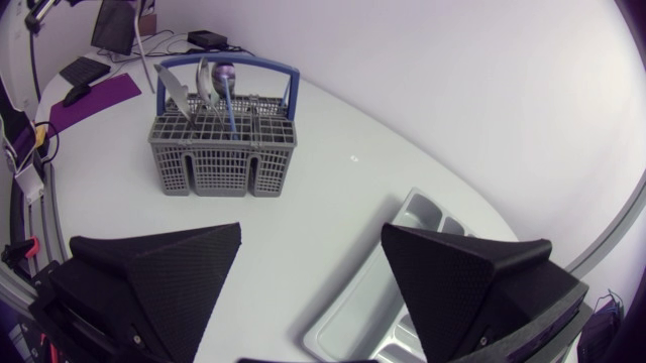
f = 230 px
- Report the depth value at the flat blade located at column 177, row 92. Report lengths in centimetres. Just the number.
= 21.6
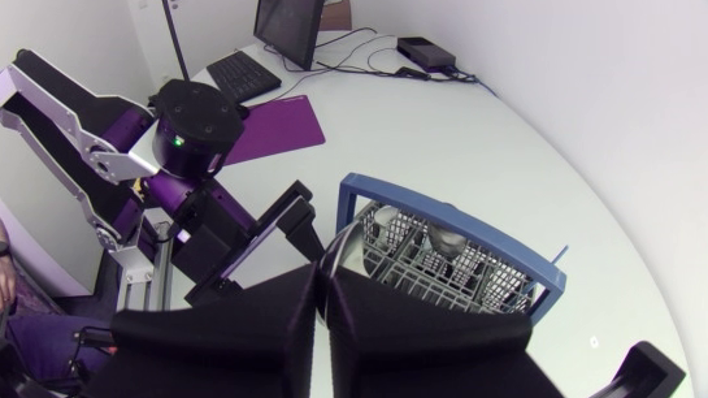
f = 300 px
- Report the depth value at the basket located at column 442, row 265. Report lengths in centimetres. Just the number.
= 29.2
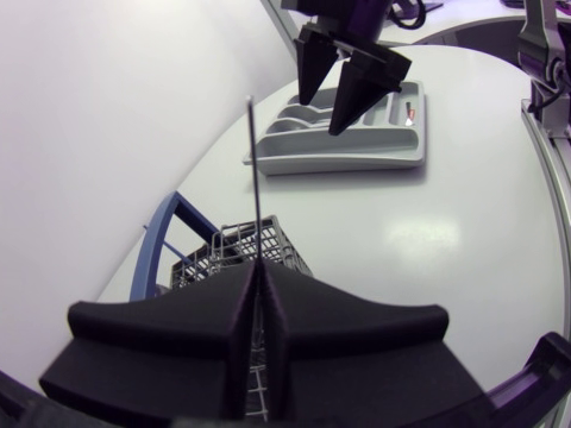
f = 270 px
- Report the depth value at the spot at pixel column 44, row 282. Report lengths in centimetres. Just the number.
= 45.2
